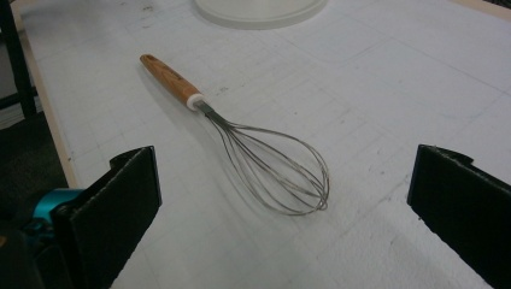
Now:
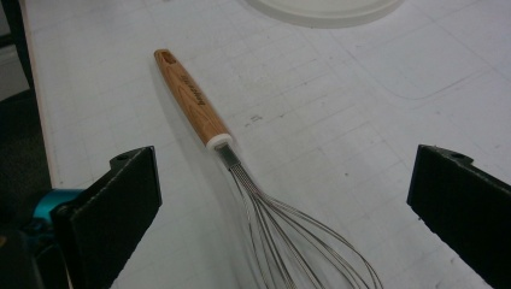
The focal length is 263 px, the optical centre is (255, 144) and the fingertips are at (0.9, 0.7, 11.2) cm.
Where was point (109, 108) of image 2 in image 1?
[107, 100]
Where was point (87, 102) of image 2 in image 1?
[88, 99]
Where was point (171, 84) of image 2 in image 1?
[156, 72]
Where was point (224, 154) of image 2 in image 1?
[201, 107]
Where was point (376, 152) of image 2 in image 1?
[316, 97]
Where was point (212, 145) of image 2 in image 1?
[191, 102]
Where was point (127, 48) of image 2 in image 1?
[117, 60]
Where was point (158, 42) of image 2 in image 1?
[142, 53]
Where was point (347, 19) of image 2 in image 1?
[284, 20]
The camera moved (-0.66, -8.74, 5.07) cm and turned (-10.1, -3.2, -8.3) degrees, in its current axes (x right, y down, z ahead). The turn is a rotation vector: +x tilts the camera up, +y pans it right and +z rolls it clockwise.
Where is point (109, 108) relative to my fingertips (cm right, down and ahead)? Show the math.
Same point in image 1: (107, 100)
Lens distortion: small
Without the rotation = (107, 100) rotated by (10.1, 3.2, 8.3) degrees = (130, 32)
Shift in y = 32 - 108 = -76 px
Pixels from centre = 32 - 144 = -112 px
Depth = (focal length * move down - pixels from centre * move ahead) / shift = (263 * (-8.74) - (-112) * 5.07) / (-76) = (-2298.62 - (-567.84)) / (-76) = -1730.78 / (-76) = 22.8 cm
Right of the camera = (x - centre x) * depth / focal length = (109 - 255) * 22.8 / 263 = -12.7 cm
Down from the camera = (y - centre y) * depth / focal length = (108 - 144) * 22.8 / 263 = -3.1 cm
From the fingertips = (right, down, depth) - fingertips = (-12.7, -3.1, 22.8) - (0.9, 0.7, 11.2) = (-13.6, -3.8, 11.6) cm
If I closed now, would that point be between the fingertips? no
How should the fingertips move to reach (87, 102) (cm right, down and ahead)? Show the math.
Same point in image 1: (88, 99)
Lens distortion: small
Without the rotation = (88, 99) rotated by (10.1, 3.2, 8.3) degrees = (111, 28)
Shift in y = 28 - 102 = -74 px
Pixels from centre = 28 - 144 = -116 px
Depth = (focal length * move down - pixels from centre * move ahead) / shift = (263 * (-8.74) - (-116) * 5.07) / (-74) = (-2298.62 - (-588.12)) / (-74) = -1710.5 / (-74) = 23.1 cm
Right of the camera = (x - centre x) * depth / focal length = (87 - 255) * 23.1 / 263 = -14.8 cm
Down from the camera = (y - centre y) * depth / focal length = (102 - 144) * 23.1 / 263 = -3.7 cm
From the fingertips = (right, down, depth) - fingertips = (-14.8, -3.7, 23.1) - (0.9, 0.7, 11.2) = (-15.7, -4.4, 11.9) cm
If I closed now, would that point be between the fingertips? no
